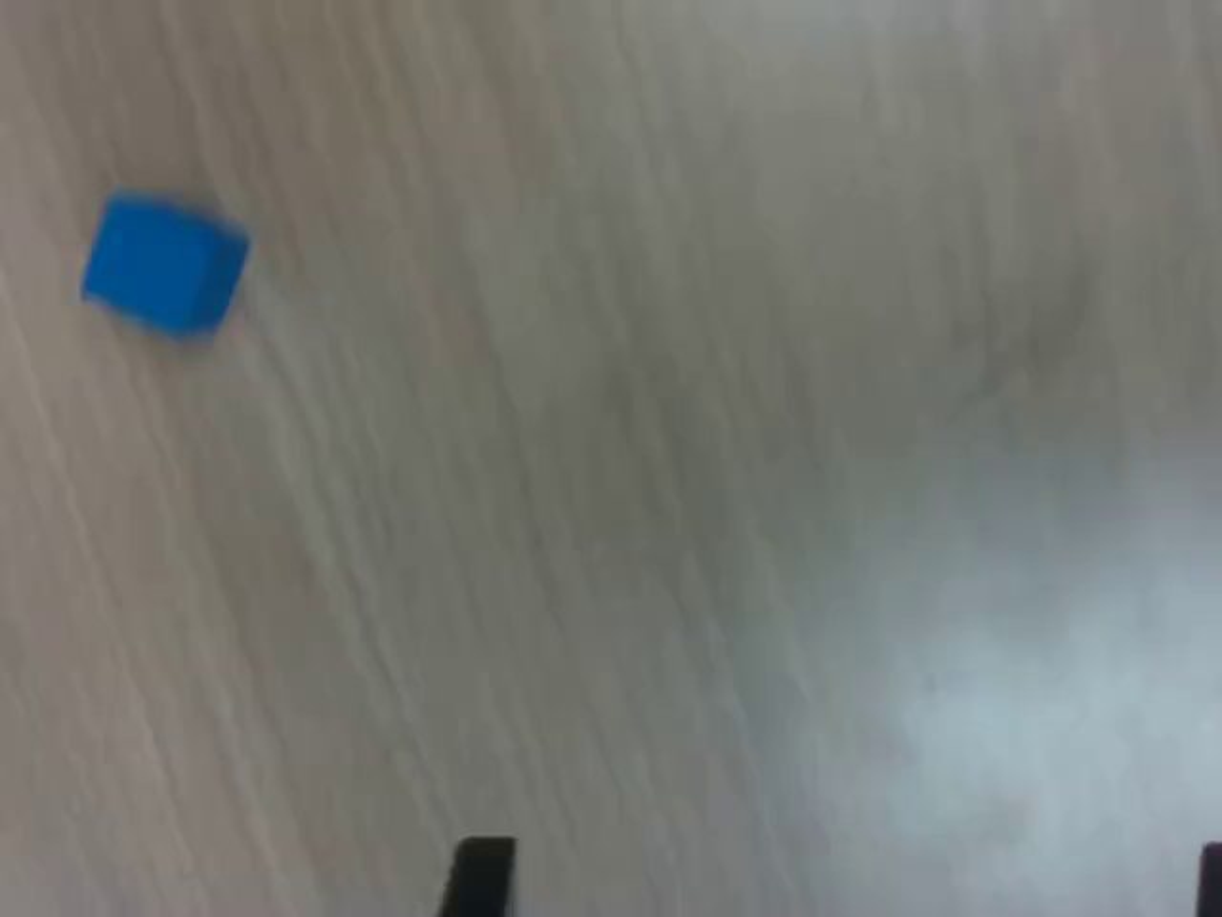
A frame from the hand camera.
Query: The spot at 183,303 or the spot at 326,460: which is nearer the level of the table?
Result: spot at 326,460
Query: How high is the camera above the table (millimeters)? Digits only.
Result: 292
